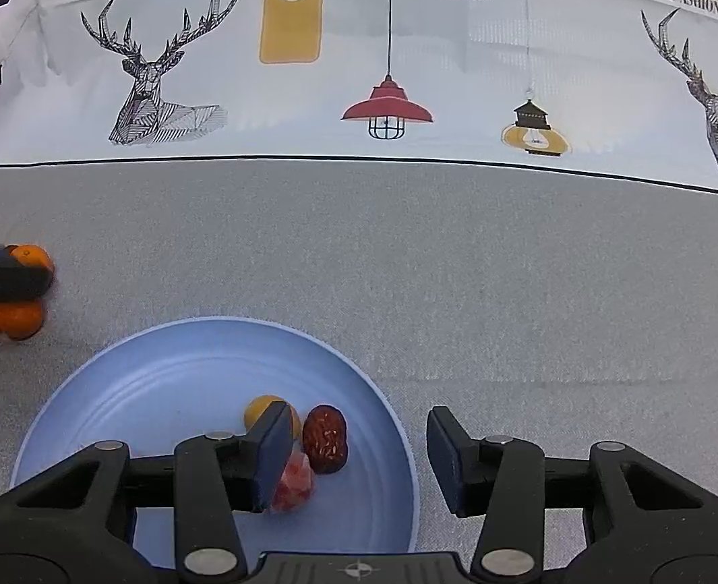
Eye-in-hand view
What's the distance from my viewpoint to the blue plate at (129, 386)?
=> The blue plate at (129, 386) sits about 0.257 meters away.
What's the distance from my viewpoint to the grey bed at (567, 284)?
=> The grey bed at (567, 284) sits about 0.317 meters away.
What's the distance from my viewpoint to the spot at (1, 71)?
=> The spot at (1, 71) sits about 0.424 meters away.
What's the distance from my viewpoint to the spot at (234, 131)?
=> The spot at (234, 131) sits about 0.442 meters away.
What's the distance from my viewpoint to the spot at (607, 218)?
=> The spot at (607, 218) sits about 0.362 meters away.
